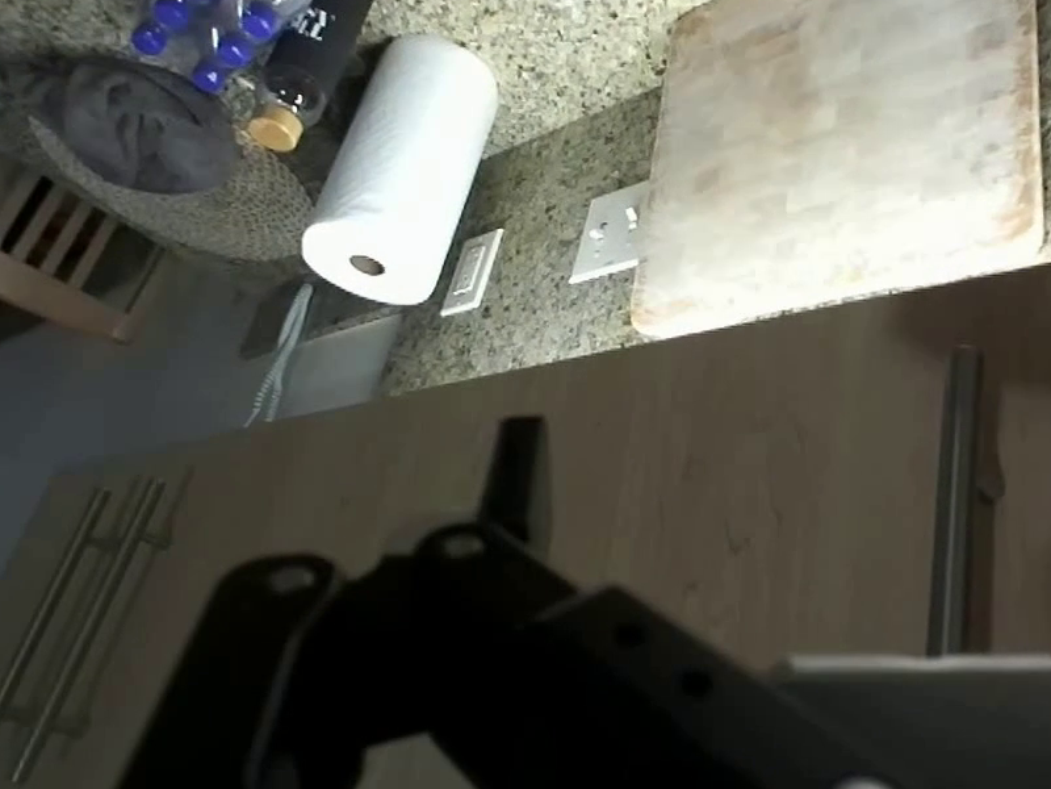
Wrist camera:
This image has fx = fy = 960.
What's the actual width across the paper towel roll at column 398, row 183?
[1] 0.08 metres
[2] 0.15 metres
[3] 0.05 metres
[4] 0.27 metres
[2]
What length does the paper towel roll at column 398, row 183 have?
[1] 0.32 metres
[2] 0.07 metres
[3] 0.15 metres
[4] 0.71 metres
[1]
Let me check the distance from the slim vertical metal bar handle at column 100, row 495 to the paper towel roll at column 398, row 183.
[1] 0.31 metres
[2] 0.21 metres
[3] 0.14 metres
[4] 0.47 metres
[4]
